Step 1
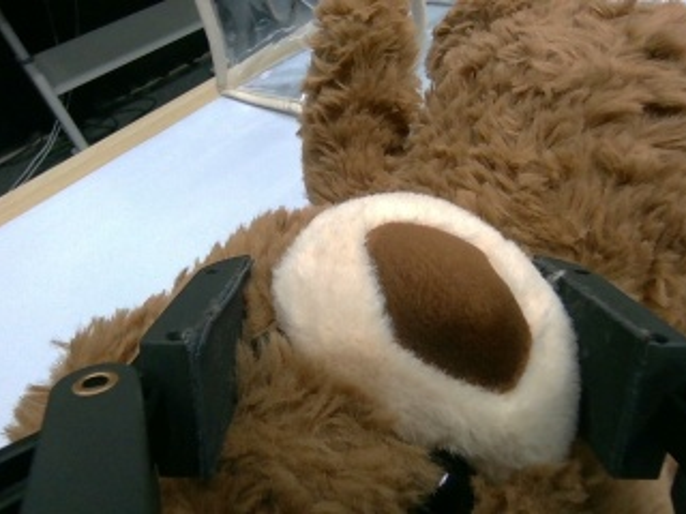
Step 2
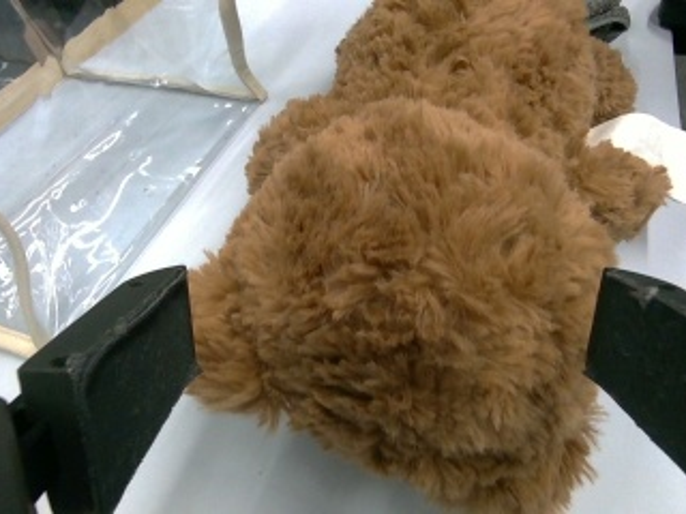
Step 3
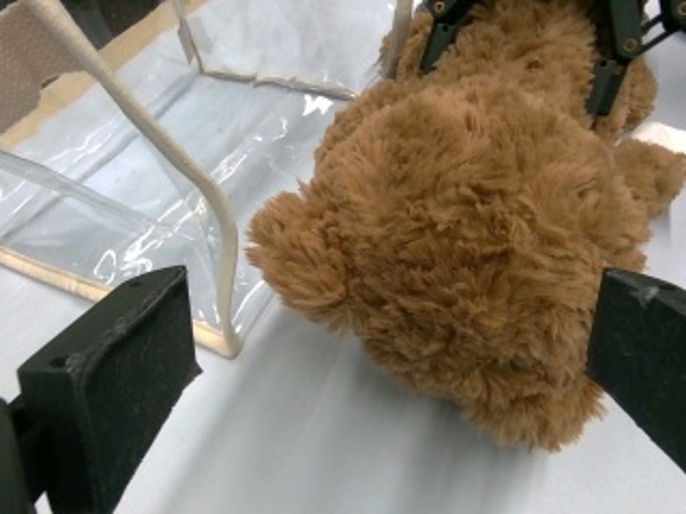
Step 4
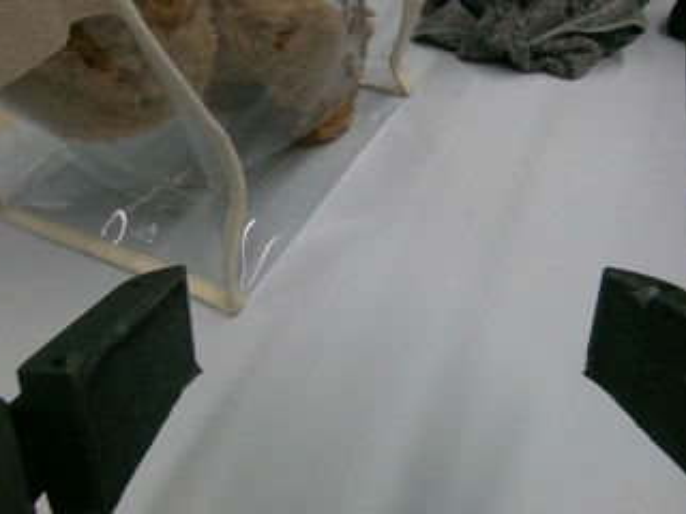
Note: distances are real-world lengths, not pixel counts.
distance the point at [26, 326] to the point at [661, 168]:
41.2 cm.
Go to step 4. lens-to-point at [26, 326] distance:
25.9 cm.
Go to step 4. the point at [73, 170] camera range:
34.8 cm.
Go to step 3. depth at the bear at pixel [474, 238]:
13.8 cm.
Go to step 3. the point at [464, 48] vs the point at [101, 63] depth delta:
8.9 cm.
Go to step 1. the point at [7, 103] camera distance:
151.8 cm.
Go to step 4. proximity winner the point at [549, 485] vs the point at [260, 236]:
The point at [549, 485].
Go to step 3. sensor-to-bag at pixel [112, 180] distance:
34.9 cm.
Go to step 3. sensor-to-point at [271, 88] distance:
40.8 cm.
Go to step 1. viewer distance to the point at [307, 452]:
7.8 cm.
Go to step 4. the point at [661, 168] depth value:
31.7 cm.
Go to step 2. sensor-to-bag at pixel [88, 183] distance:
33.2 cm.
